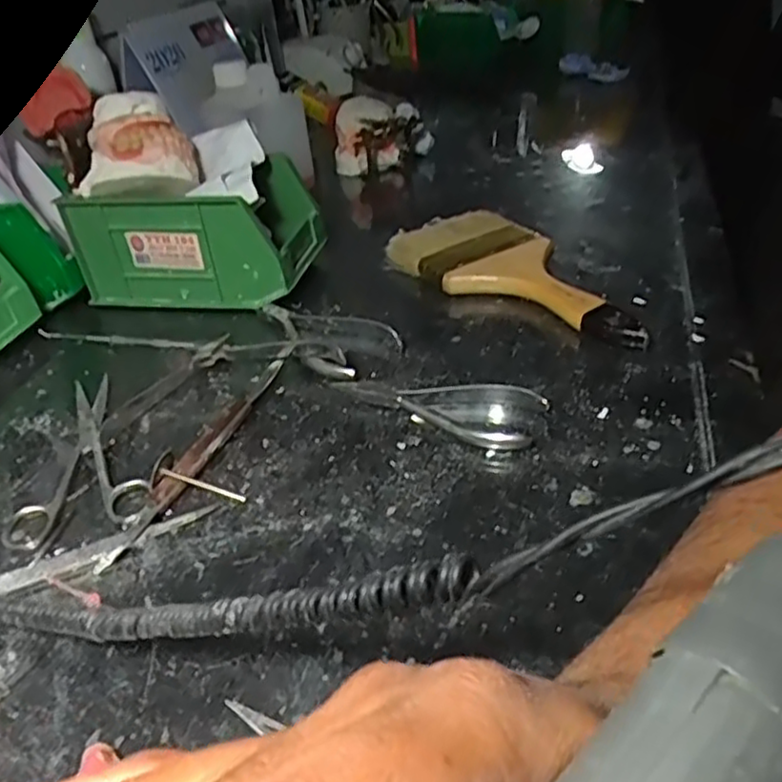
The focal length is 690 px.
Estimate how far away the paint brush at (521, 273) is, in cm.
50.6
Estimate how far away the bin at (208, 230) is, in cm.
54.4
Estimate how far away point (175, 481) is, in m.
0.368
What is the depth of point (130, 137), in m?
0.467
